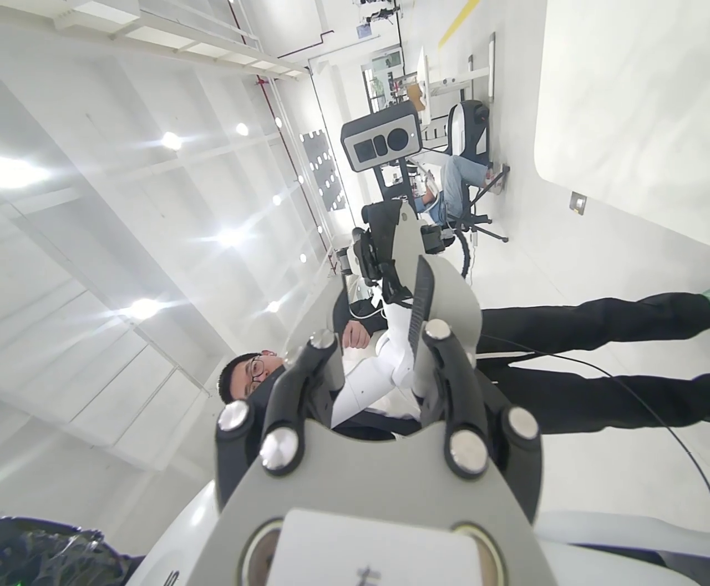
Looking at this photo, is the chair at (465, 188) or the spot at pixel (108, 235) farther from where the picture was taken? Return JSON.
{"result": "spot at pixel (108, 235)"}
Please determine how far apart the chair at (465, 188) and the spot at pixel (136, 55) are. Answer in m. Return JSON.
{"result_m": 5.63}
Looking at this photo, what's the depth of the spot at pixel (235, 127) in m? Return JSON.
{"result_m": 5.33}
